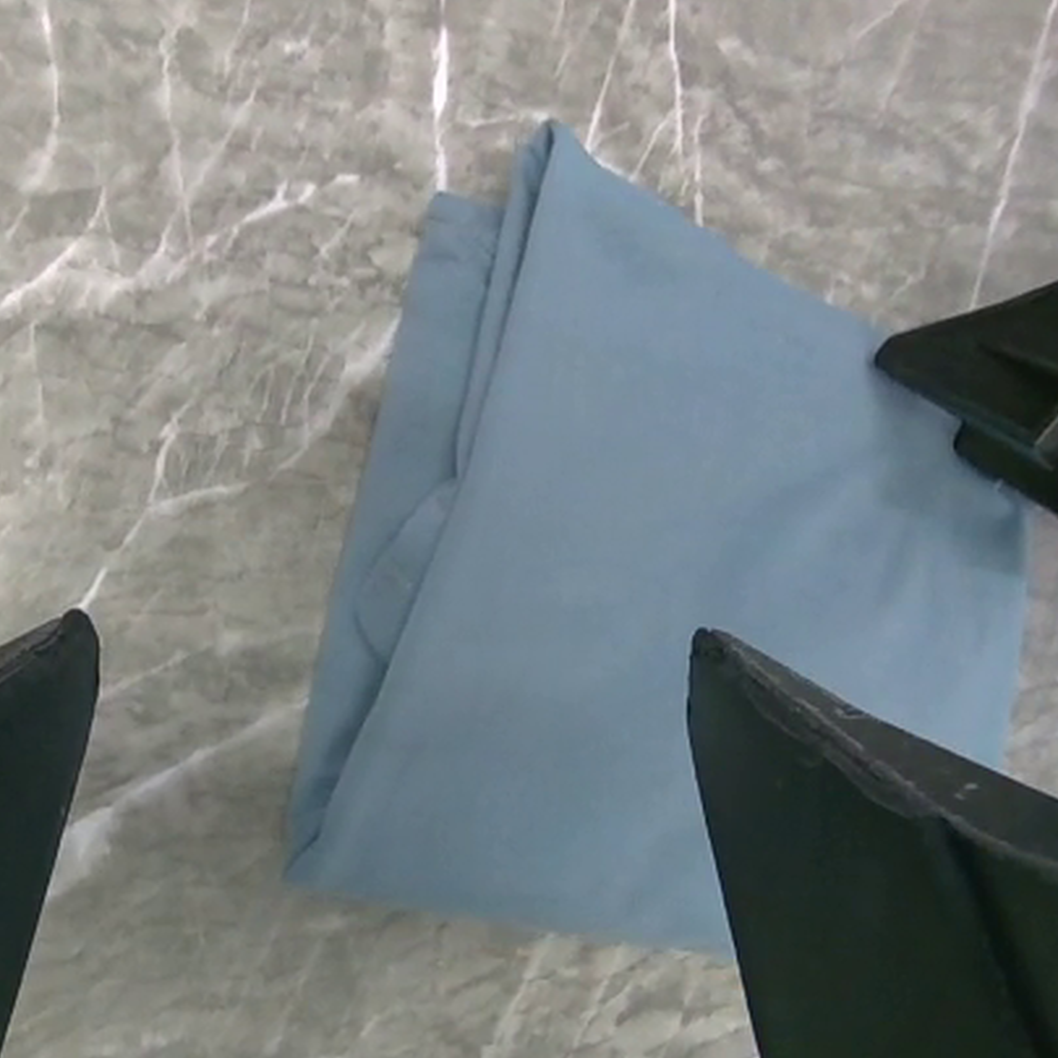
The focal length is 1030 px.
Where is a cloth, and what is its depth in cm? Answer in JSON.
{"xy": [638, 442], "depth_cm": 34.5}
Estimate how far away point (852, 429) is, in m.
0.383
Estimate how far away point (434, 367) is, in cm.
33.2
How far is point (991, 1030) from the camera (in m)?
0.068
